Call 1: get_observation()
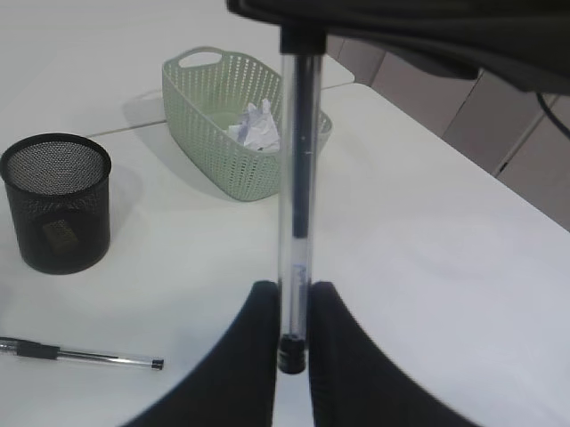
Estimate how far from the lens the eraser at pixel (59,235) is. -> 380 mm.
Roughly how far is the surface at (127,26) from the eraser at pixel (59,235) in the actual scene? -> 538 mm.
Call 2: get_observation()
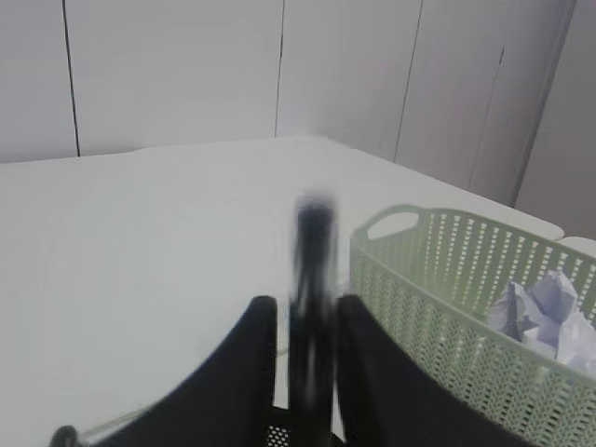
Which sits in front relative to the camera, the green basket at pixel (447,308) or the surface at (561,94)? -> The green basket at pixel (447,308).
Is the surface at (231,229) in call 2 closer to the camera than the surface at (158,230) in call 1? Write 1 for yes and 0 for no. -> 0
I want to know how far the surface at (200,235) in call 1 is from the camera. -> 485 mm.
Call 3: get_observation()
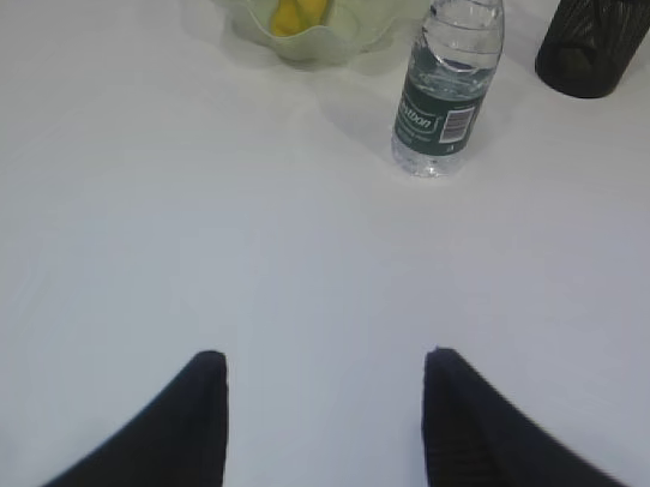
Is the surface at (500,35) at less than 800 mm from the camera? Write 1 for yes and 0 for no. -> 1
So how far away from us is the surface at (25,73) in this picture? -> 514 mm.
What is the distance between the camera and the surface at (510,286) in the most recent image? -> 416 mm.
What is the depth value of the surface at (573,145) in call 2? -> 1563 mm.
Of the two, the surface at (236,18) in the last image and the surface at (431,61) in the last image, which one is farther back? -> The surface at (236,18) in the last image.
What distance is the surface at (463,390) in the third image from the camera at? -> 99 mm.
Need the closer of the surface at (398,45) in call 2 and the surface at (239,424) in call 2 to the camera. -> The surface at (239,424) in call 2.
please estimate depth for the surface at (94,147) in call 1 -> 399 mm.
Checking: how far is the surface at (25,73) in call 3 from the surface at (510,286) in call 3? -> 440 mm.
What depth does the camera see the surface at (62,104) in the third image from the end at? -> 587 mm.
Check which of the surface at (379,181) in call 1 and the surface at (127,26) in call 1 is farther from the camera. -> The surface at (127,26) in call 1.
